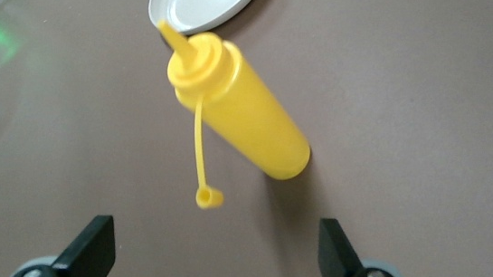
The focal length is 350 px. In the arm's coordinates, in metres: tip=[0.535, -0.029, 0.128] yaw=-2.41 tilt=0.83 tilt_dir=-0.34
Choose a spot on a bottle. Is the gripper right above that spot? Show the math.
Bottle: at (215, 82)
Going straight down, the gripper lands at: (309, 261)
Offset right in the picture ≈ 0.003 m
Offset up in the picture ≈ 0.074 m
Picture right, in the arm's axes = (cos(yaw), sin(yaw)) = (cos(-2.41), sin(-2.41)) = (-0.744, -0.668)
Picture up, in the arm's axes = (-sin(yaw), cos(yaw)) = (0.668, -0.744)
Move = offset right × picture right + offset up × picture up = 0.003 × (-0.744, -0.668) + 0.074 × (0.668, -0.744) = (0.047, -0.057) m
New position = tip + move = (0.535, -0.029) + (0.047, -0.057) = (0.582, -0.086) m
Distance to move = √(0.047² + (-0.057)²) = 0.074 m
Lined up (within 0.02 m)? 0.074 ≥ 0.02, so no
